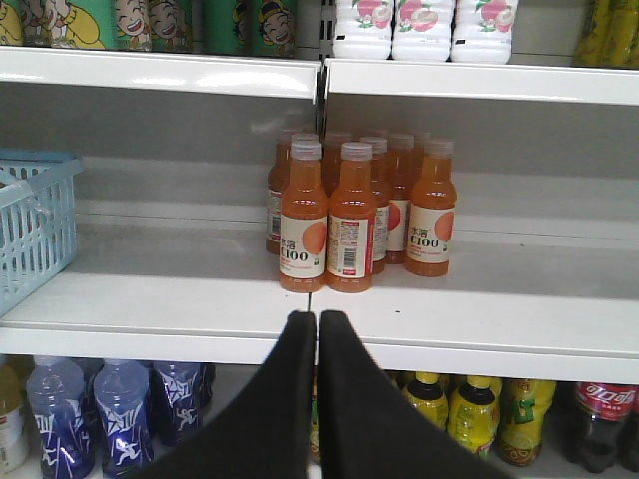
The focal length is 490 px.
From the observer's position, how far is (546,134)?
0.82 meters

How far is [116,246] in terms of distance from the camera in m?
0.78

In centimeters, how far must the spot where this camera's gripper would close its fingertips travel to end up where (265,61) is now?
38.8

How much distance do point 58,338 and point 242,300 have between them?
0.21 meters

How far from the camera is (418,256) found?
2.383 ft

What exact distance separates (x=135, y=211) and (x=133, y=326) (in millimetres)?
359

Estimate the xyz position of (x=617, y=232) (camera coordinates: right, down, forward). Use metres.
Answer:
(0.520, 0.013, 0.868)

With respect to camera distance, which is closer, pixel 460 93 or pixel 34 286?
pixel 460 93

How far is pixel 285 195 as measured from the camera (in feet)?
2.10

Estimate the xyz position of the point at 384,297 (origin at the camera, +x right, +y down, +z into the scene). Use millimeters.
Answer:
(89, 97, 658)

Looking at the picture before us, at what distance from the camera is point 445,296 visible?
66.9cm

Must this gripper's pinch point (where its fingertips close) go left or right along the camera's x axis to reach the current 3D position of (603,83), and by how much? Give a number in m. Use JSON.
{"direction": "right", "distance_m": 0.259}

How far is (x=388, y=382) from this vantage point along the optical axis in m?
0.09

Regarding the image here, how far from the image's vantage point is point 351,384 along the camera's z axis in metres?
0.08

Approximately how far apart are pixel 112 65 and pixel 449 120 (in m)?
0.55

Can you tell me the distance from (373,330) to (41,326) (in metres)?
0.37

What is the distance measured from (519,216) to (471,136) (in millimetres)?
168

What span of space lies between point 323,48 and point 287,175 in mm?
219

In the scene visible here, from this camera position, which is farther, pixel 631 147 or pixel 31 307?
pixel 631 147

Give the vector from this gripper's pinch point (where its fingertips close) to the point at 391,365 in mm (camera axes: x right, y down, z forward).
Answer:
(83, 129, 440)

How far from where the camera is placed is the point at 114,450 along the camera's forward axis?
0.69m

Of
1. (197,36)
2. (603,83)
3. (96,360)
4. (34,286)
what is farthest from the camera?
(197,36)

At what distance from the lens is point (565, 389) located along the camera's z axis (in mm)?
817

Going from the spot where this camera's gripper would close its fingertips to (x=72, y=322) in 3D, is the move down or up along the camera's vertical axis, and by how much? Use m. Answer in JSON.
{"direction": "down", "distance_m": 0.081}

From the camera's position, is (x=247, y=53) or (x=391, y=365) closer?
(x=391, y=365)

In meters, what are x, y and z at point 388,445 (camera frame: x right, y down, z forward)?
(0.009, 0.029, 0.066)

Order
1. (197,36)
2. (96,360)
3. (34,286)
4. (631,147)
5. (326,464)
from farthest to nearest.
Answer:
(631,147) > (197,36) > (96,360) > (34,286) > (326,464)
